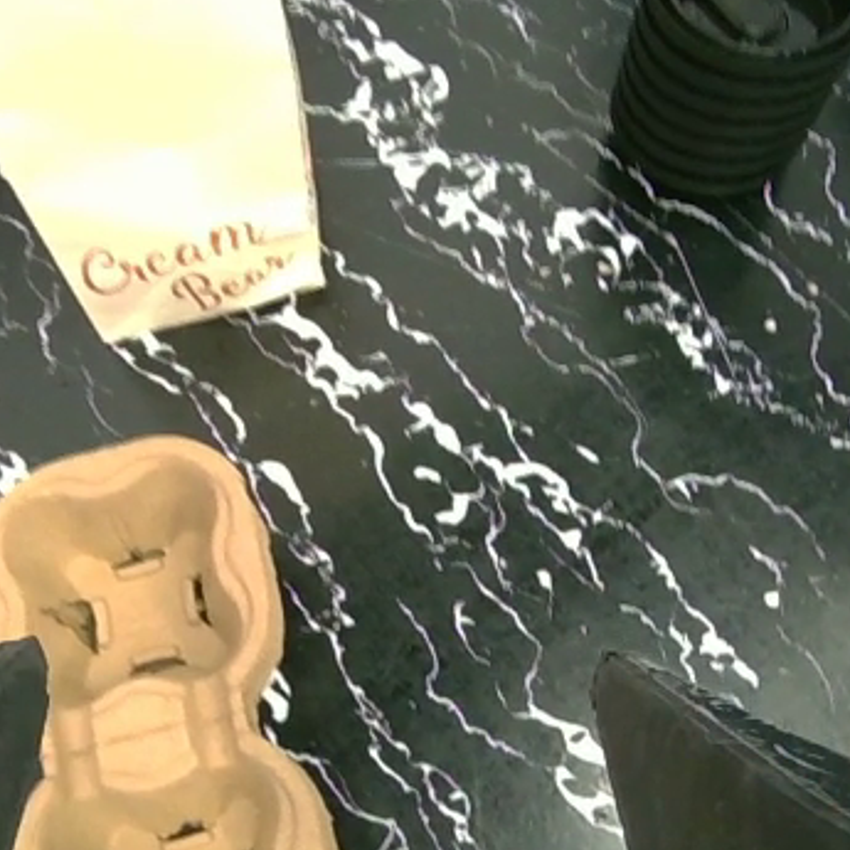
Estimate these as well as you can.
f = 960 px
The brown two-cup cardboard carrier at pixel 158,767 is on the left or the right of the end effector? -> That's left.
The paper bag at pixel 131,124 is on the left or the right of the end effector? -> That's left.
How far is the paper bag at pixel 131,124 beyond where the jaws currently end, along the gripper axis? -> About 252 millimeters, forward only.
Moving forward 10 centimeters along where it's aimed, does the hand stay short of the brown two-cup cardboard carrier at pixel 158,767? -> Nope
